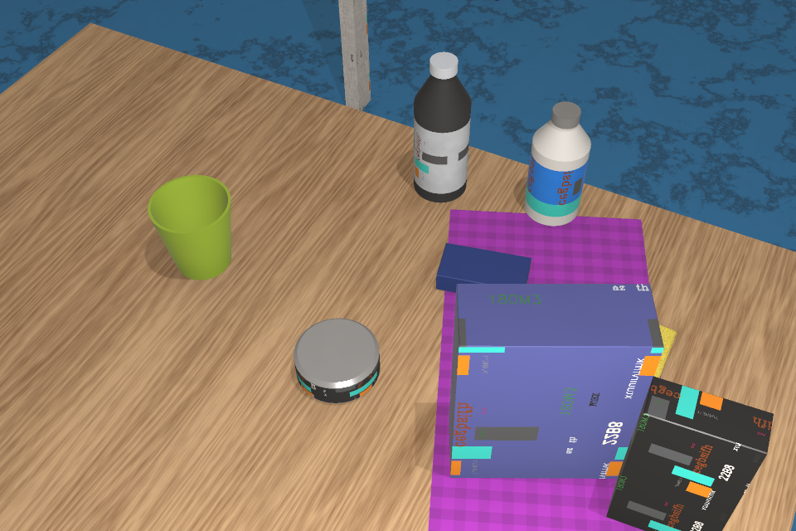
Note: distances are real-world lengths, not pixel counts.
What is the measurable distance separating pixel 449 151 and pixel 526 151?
150.3 centimetres

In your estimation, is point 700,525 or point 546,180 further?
point 546,180

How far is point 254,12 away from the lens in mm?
2933

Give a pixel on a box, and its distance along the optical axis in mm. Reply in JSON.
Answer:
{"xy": [549, 377], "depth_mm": 712}

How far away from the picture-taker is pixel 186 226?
1.017 m

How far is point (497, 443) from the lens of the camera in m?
0.789

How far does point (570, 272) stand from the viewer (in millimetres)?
1000

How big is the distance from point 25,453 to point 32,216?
32.5 centimetres

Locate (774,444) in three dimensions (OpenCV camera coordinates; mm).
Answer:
(357, 169, 858)

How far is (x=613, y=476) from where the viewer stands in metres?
0.832

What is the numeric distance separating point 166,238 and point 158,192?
5.7 centimetres

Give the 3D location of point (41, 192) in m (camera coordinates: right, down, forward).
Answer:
(-0.432, -0.089, 1.096)

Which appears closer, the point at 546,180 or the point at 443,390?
the point at 443,390

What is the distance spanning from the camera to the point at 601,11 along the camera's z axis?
291.5 centimetres

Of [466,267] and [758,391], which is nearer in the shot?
[758,391]

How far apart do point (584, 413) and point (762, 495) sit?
0.209 m

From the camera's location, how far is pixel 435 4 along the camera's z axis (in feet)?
9.684

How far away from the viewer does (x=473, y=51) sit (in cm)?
278.3
